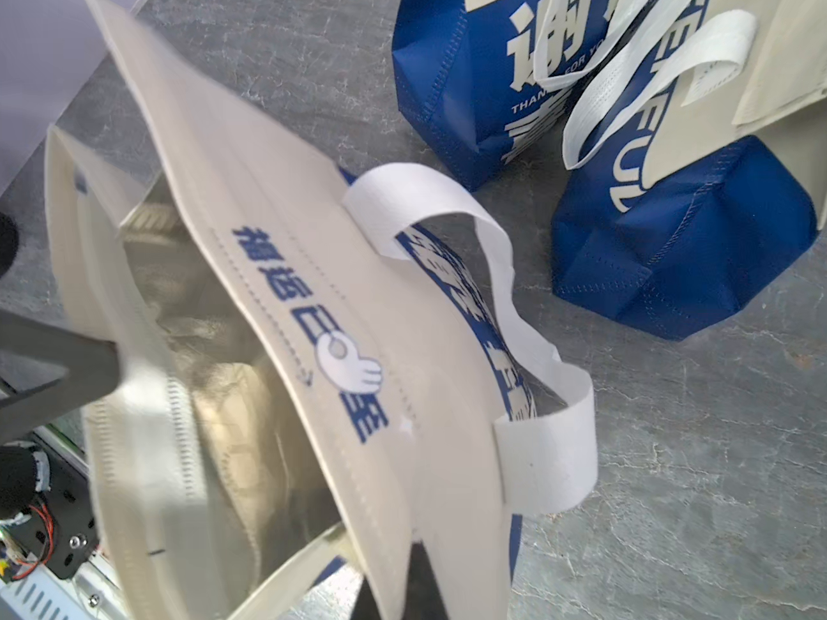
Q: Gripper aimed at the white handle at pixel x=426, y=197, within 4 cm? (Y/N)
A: N
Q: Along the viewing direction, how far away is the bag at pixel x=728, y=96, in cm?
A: The distance from the camera to the bag at pixel x=728, y=96 is 18.4 cm.
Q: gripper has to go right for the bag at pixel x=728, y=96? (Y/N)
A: Y
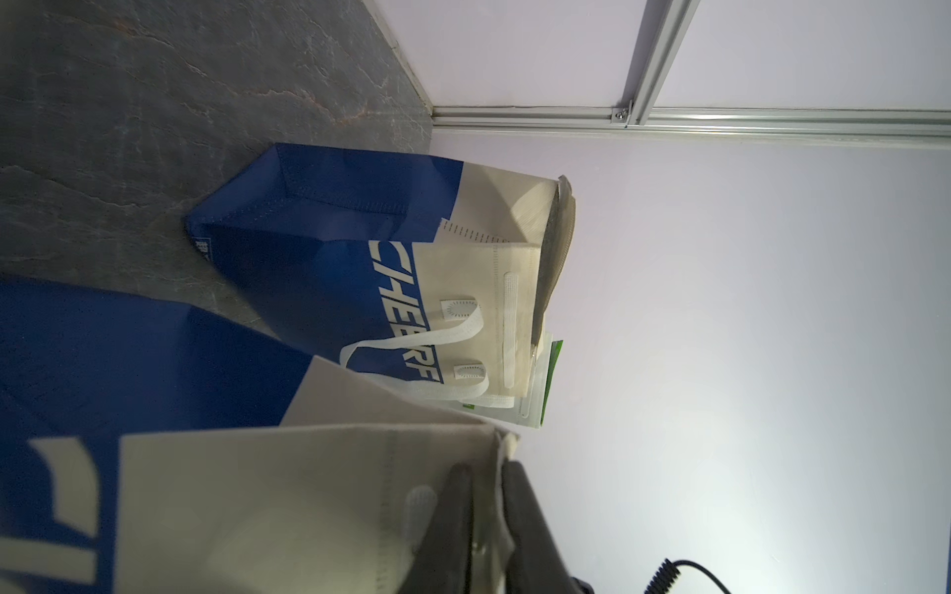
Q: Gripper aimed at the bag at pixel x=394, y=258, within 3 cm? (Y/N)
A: N
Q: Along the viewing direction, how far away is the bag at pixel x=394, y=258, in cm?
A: The distance from the camera to the bag at pixel x=394, y=258 is 22.0 cm.
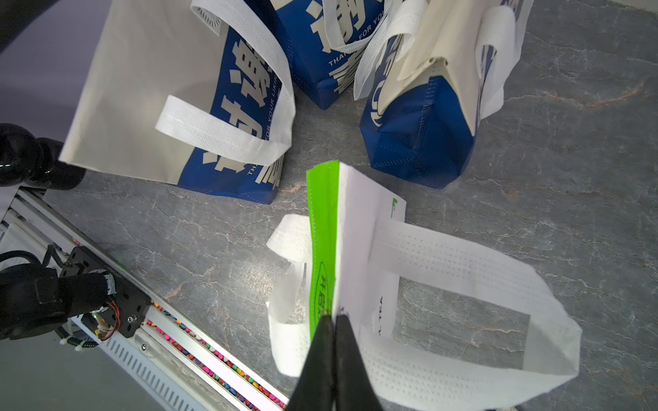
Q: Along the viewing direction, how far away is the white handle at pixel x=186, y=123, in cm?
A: The distance from the camera to the white handle at pixel x=186, y=123 is 17.0 cm.
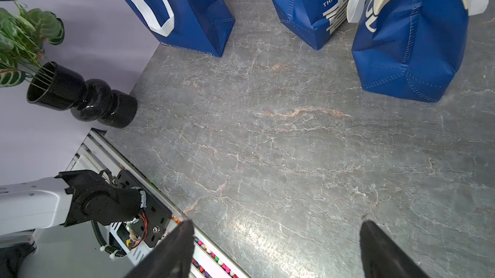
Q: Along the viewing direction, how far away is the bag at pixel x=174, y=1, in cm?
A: The distance from the camera to the bag at pixel x=174, y=1 is 40.4 cm.
